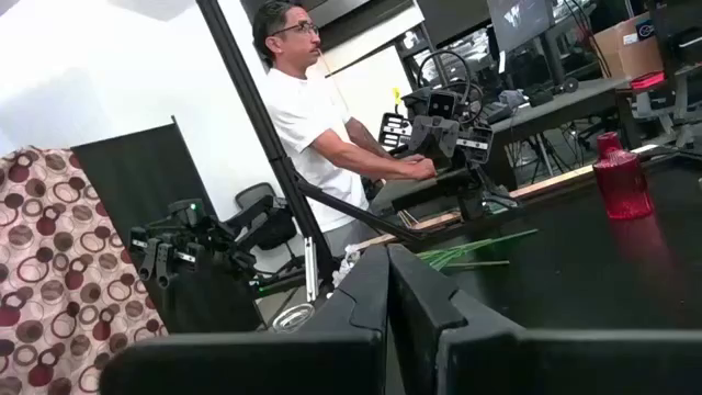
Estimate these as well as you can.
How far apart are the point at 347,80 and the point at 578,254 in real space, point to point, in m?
Approx. 3.25m.

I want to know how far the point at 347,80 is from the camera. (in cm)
Approx. 348cm.

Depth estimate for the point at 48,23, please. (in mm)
Approx. 2514mm.

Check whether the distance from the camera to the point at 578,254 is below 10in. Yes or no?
No.

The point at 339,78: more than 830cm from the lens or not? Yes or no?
No.

